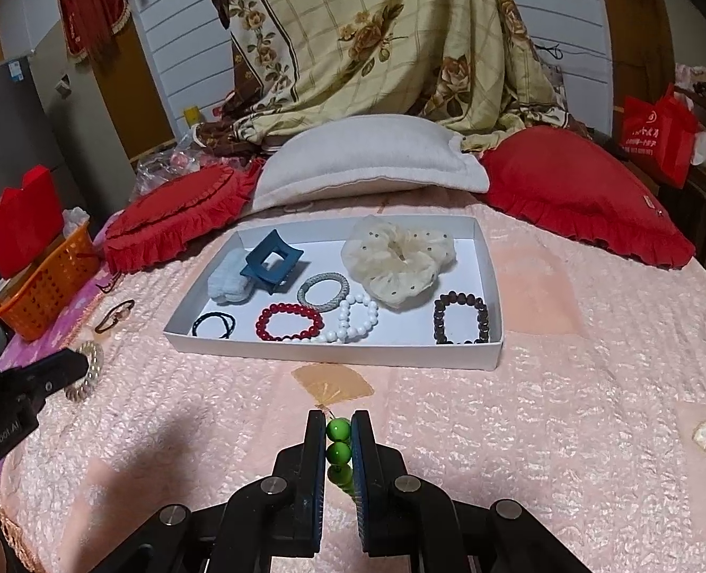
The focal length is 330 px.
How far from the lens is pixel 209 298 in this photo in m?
0.395

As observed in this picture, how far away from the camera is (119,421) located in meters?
0.262

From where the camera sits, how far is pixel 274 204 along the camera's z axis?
536 mm

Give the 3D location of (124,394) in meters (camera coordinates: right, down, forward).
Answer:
(-0.261, 0.114, 0.291)

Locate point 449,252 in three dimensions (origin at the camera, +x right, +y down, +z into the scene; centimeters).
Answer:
(10.4, -3.8, 34.4)

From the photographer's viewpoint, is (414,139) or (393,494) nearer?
(393,494)

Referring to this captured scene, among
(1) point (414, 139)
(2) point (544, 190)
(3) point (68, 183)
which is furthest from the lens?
(3) point (68, 183)

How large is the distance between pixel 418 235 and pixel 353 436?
29.7 cm

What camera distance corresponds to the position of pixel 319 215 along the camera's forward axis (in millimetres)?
524

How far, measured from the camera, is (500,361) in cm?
25.7

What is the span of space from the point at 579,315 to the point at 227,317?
1.270 feet

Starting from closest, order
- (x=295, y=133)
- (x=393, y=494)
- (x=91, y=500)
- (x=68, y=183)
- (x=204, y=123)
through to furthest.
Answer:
(x=393, y=494)
(x=91, y=500)
(x=295, y=133)
(x=204, y=123)
(x=68, y=183)

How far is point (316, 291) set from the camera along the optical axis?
0.364 metres

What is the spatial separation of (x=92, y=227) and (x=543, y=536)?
1.742 meters

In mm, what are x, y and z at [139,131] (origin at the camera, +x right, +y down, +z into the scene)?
(-964, -778, 1170)

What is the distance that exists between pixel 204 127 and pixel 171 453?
3.544 ft

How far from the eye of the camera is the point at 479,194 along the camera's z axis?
1.574ft

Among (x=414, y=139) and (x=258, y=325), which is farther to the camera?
(x=414, y=139)

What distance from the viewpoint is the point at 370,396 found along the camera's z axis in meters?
0.253

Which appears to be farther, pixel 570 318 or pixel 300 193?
pixel 300 193

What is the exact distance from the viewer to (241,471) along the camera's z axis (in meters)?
0.212

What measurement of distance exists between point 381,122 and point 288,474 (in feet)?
1.869

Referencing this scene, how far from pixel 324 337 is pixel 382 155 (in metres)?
0.303
